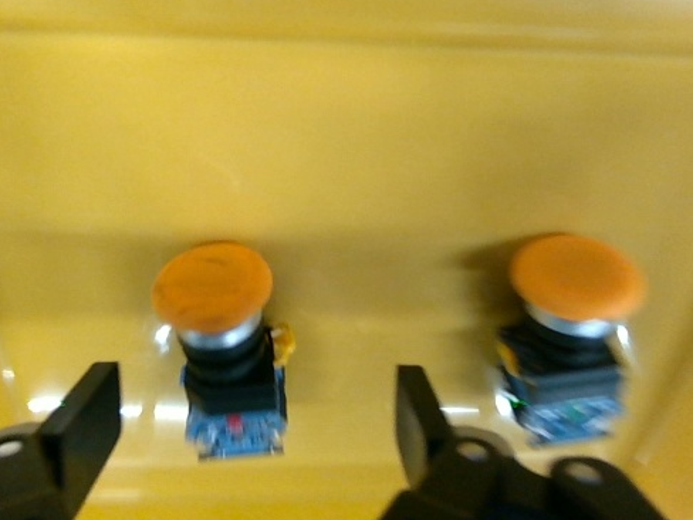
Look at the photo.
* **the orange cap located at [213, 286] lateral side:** left
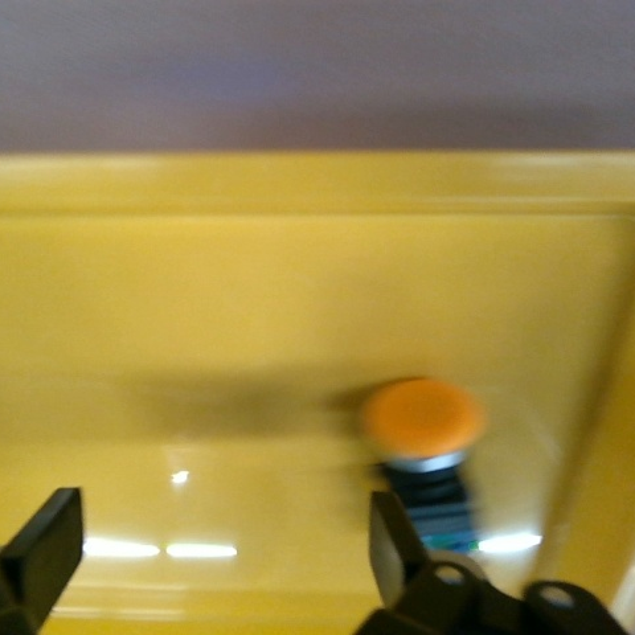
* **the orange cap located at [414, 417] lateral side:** right
